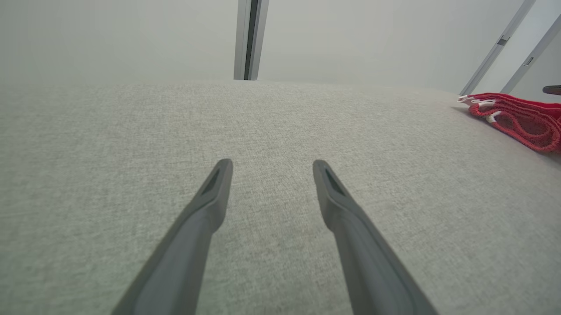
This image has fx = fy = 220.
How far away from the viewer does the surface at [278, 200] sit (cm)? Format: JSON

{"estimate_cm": 13.0}

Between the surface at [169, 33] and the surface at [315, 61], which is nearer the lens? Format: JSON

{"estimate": "surface at [169, 33]"}

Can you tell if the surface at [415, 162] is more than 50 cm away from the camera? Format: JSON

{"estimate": false}

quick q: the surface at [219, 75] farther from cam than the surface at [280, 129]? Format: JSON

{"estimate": true}

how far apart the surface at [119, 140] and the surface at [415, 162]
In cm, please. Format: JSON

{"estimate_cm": 23.5}

